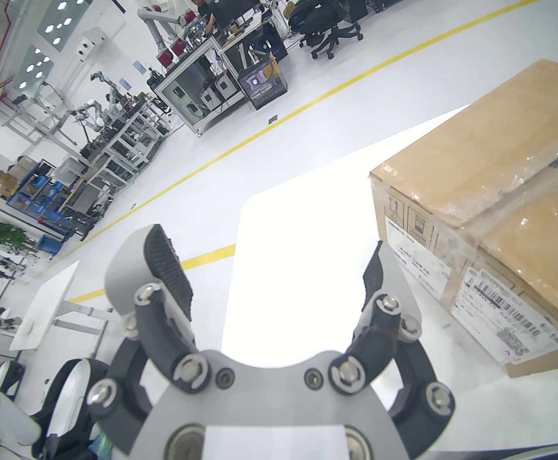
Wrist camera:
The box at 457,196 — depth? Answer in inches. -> 8.5 in
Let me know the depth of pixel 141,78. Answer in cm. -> 537.4 cm
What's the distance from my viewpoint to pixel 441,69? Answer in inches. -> 54.8 in
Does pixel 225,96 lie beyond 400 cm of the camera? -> nope
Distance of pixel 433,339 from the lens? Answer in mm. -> 287 mm
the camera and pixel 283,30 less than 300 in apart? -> yep
